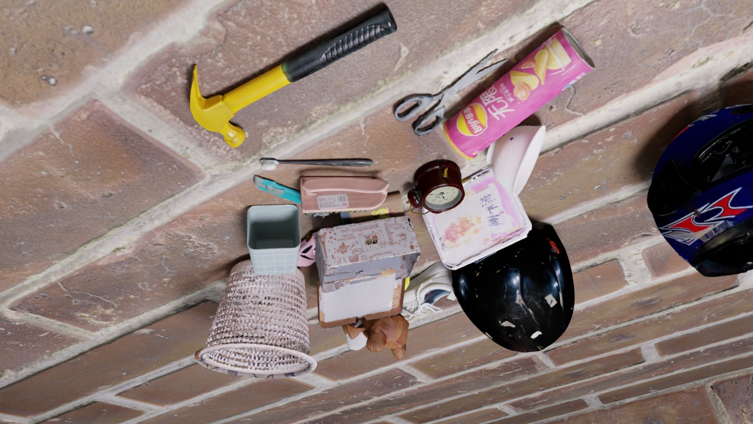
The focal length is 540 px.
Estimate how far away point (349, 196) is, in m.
0.864
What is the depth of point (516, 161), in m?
0.824
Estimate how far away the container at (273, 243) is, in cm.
96.8
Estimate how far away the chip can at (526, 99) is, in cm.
75.8
